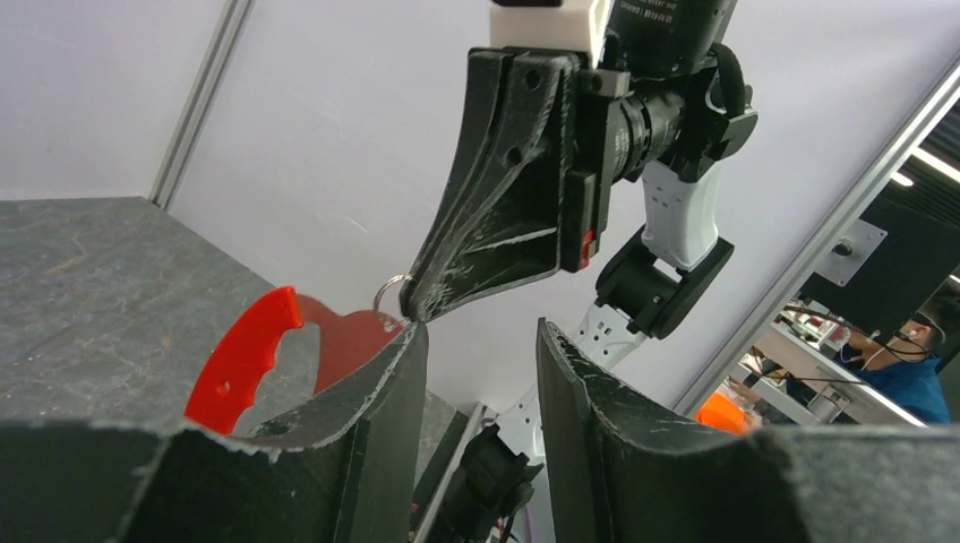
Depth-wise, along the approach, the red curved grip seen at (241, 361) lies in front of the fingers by 2.7 centimeters.
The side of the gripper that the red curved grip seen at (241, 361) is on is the left.
